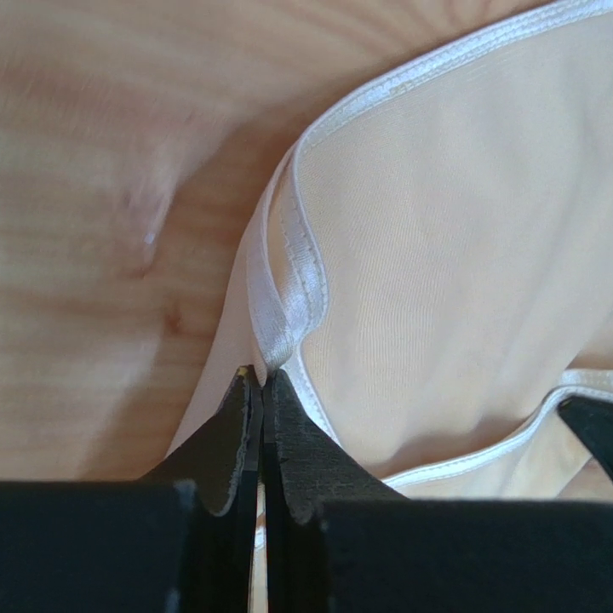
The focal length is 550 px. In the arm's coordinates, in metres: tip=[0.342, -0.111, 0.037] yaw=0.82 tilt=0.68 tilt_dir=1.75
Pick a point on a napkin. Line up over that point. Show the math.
Napkin: pixel (467, 231)
Spot straight below the gripper: (232, 352)
Error right in the image ~ 0.094 m
Error up in the image ~ 0.029 m
Image right, in the arm's axes = (cos(yaw), sin(yaw)) = (cos(0.82), sin(0.82)) = (0.682, 0.731)
Image up, in the arm's axes = (-sin(yaw), cos(yaw)) = (-0.731, 0.682)
Move = error right * image right + error up * image up = 0.094 * (0.682, 0.731) + 0.029 * (-0.731, 0.682) = (0.043, 0.088) m
New position = tip + move = (0.342, -0.111) + (0.043, 0.088) = (0.385, -0.023) m
Length of the move = sqrt(0.043**2 + 0.088**2) = 0.098 m
Lined up before moving (within 0.02 m)? 0.098 >= 0.02, so no
